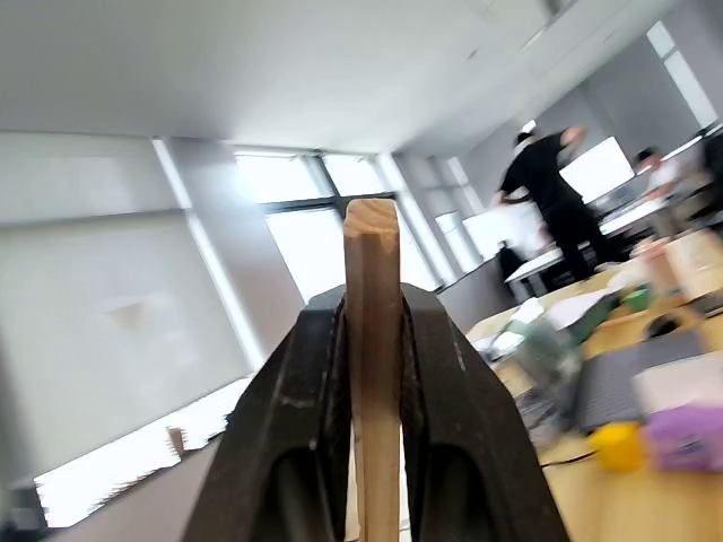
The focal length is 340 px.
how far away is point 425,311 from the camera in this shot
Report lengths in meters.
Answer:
0.080
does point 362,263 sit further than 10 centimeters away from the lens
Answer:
no
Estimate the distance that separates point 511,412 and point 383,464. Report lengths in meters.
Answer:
0.054
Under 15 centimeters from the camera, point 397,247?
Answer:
yes
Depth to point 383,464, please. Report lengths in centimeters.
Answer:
9.8
